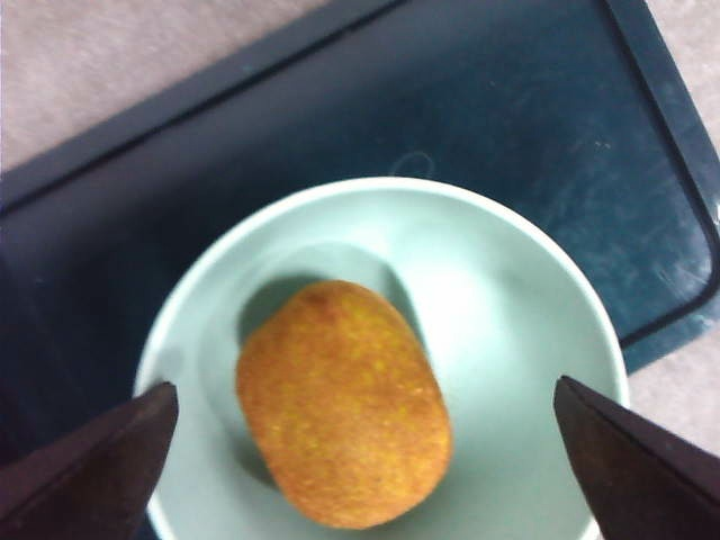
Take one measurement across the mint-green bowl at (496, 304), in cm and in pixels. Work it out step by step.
Actual span ≈ 12.5 cm
Edge pixels: (141, 358), (622, 358)
Span in the image = 622 - 141 = 481 px
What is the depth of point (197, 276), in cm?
12.6
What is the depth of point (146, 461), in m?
0.108
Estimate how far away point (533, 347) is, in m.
0.170
